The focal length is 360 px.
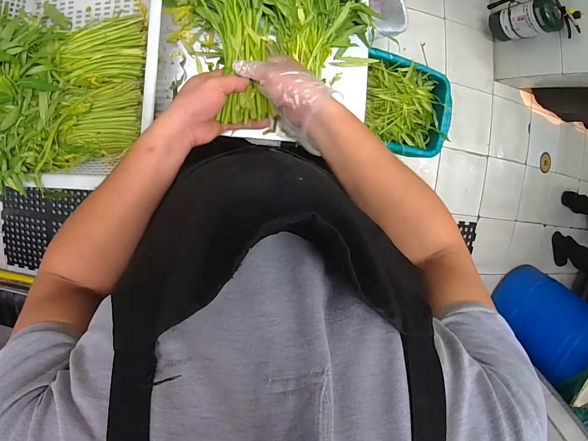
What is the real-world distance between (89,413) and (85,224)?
0.839ft

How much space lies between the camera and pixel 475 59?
1500mm

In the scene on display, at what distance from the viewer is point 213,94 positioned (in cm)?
42.3

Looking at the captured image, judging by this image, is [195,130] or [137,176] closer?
[137,176]

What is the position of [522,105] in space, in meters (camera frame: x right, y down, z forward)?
(1.295, -0.582, 1.583)

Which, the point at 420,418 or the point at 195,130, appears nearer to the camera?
the point at 420,418

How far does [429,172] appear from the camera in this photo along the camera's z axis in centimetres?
157.4

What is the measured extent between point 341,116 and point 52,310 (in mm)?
395

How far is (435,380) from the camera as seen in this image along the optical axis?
0.677 feet

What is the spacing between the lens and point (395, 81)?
102.3 cm

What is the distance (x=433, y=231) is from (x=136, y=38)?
20.55 inches

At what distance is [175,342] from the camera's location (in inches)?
8.22

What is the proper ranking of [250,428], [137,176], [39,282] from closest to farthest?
1. [250,428]
2. [39,282]
3. [137,176]

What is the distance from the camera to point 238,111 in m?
0.477

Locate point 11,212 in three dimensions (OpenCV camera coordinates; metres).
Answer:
(-1.342, -0.029, 1.320)

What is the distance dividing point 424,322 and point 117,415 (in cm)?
21.4

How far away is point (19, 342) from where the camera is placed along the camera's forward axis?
0.223 m

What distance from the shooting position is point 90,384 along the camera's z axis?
0.176m

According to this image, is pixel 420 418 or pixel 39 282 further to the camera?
pixel 39 282

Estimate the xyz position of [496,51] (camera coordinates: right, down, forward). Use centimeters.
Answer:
(110.7, -82.5, 147.9)

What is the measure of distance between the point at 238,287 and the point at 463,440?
0.660 feet

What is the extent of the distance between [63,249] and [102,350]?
7.81 inches

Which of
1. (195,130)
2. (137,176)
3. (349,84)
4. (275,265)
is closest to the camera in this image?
(275,265)
